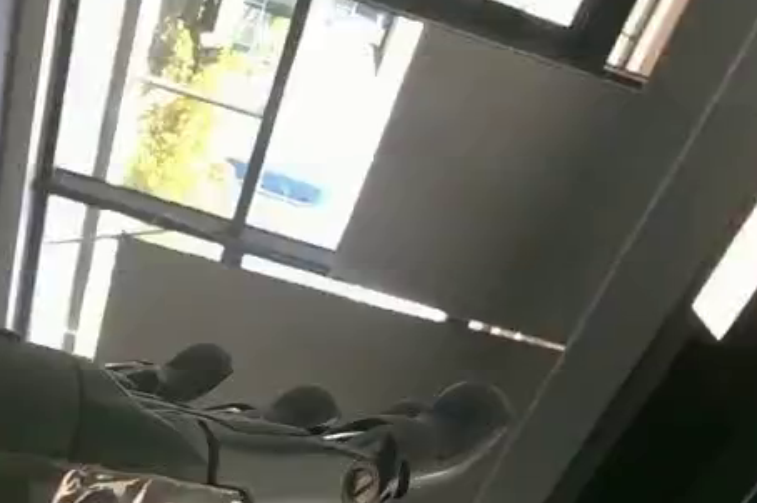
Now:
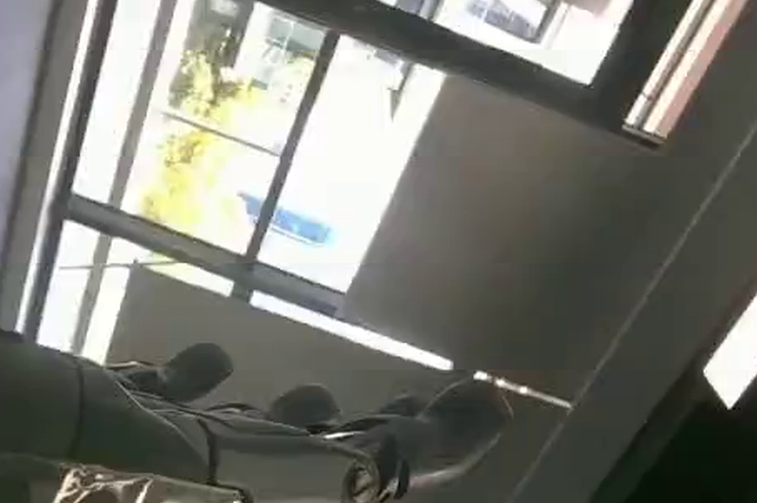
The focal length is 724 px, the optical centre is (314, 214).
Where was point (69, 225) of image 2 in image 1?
[53, 200]
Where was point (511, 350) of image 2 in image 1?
[503, 300]
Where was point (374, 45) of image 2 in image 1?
[354, 1]
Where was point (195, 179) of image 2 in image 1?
[183, 148]
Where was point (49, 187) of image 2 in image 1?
[30, 162]
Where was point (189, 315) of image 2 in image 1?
[181, 283]
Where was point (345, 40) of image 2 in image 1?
out of view
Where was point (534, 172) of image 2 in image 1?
[518, 120]
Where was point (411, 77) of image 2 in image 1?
[391, 31]
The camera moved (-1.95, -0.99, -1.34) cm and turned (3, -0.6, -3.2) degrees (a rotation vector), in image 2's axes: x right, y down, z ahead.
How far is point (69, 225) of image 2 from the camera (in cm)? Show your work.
Same point in image 1: (53, 200)
Lens distortion: small
With the camera's turn undone = (53, 200) rotated by (-3, 0.6, 3.2) degrees = (62, 224)
Disparity in x = 62 - 69 = -7 px, too small to triangulate
Depth: about 307.2 cm
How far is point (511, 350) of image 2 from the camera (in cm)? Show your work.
Same point in image 1: (503, 300)
Lens distortion: small
With the camera's turn undone = (503, 300) rotated by (-3, 0.6, 3.2) degrees = (506, 350)
Disparity in x = 506 - 511 = -5 px, too small to triangulate
Depth: about 292.9 cm
